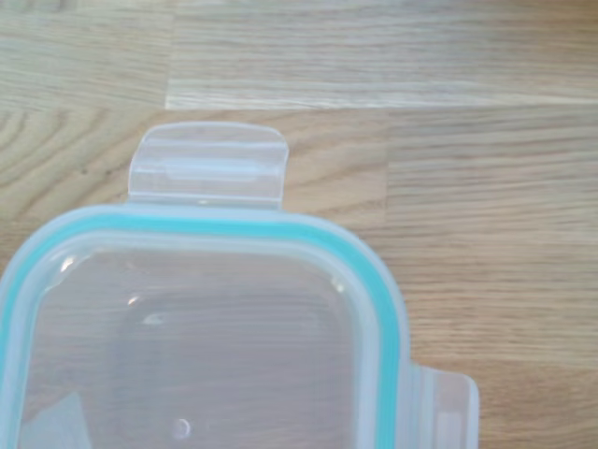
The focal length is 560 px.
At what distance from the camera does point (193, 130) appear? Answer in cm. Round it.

25

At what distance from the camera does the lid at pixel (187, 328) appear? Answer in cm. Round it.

23

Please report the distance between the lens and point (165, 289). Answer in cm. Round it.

23

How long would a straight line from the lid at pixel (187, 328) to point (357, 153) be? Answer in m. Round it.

0.10

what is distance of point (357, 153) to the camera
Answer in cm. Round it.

23

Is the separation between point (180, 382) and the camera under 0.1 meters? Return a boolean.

False

